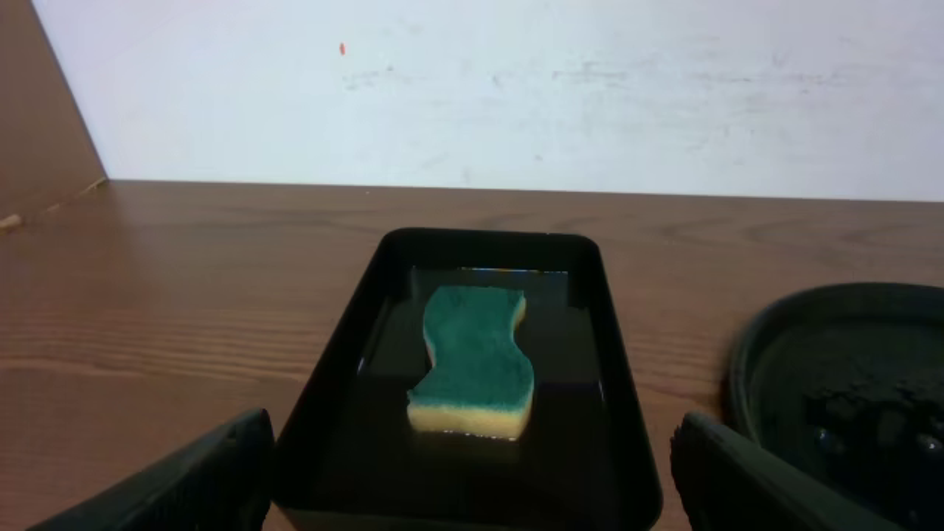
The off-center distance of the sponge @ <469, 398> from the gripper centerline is 0.3 cm left.
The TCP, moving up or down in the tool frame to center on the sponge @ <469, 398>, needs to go 11.8 cm down.
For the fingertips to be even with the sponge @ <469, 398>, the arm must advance 14.3 cm.
